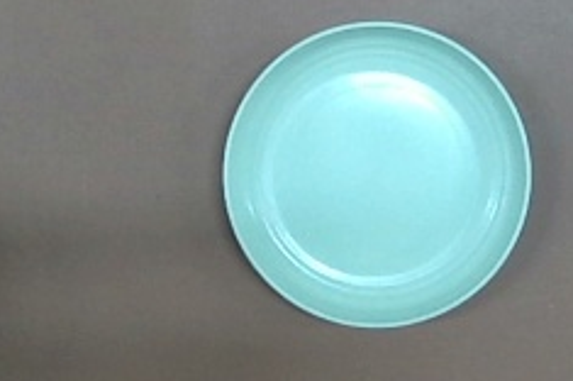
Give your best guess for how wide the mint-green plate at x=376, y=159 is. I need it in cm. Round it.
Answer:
about 20 centimetres
